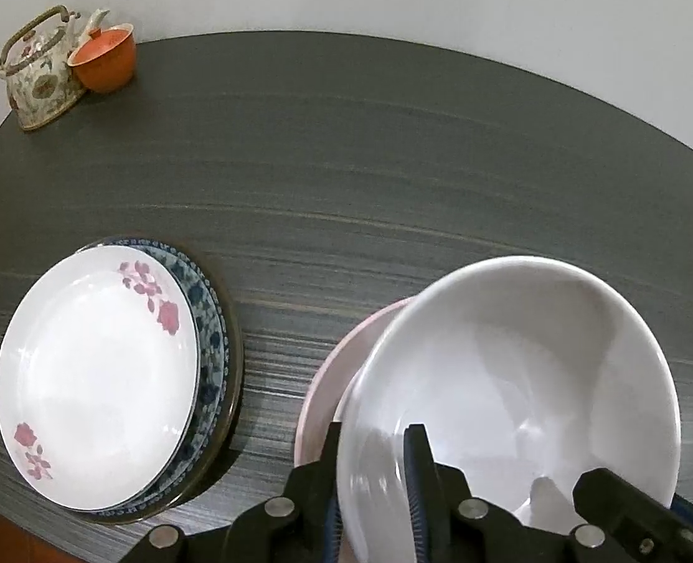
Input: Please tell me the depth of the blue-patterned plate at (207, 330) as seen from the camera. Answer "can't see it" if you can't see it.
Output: 21.3 centimeters.
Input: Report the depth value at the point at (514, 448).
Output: 12.9 centimeters.
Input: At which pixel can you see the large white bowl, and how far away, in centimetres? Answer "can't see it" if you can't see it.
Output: (507, 388), 13.1 centimeters
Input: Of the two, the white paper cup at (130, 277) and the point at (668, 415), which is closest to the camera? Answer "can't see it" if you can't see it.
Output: can't see it
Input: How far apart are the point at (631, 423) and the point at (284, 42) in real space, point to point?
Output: 47.7 centimeters.
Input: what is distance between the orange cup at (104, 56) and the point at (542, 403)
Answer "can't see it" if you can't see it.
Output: 47.5 centimeters.
